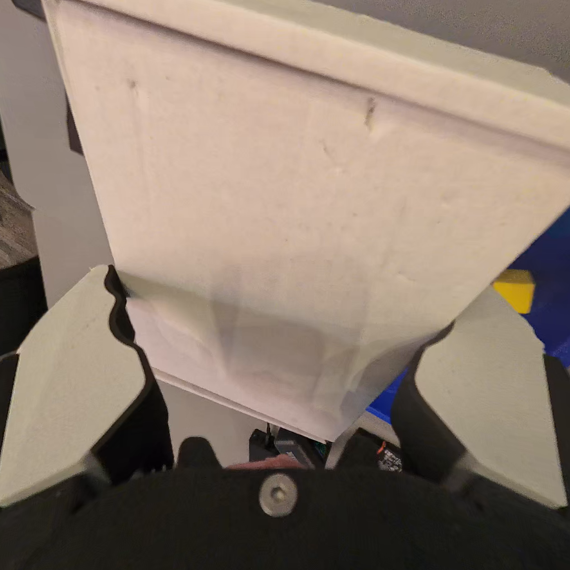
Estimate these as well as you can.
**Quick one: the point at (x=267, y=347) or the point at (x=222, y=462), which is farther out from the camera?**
the point at (x=222, y=462)

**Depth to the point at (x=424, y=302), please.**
8.2 cm

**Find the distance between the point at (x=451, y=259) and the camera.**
7.1 cm

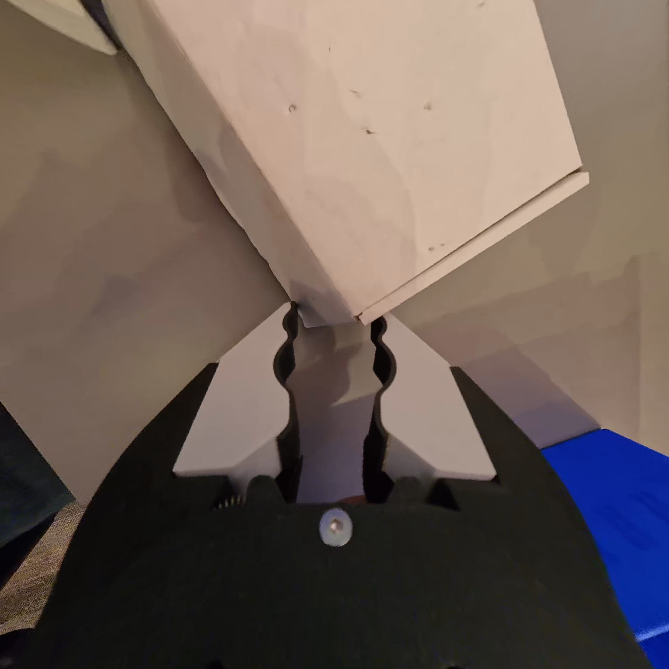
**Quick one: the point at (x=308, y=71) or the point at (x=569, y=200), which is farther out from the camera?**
the point at (x=569, y=200)

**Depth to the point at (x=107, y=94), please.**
12.8 cm

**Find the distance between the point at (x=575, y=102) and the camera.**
15.0 cm

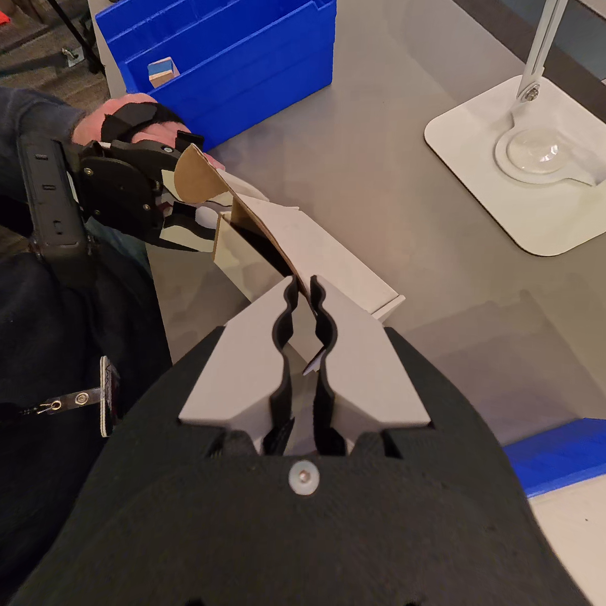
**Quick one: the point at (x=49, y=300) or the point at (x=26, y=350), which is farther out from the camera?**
the point at (x=49, y=300)

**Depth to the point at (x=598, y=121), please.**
29.7 cm

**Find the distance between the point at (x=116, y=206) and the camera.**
21.9 cm

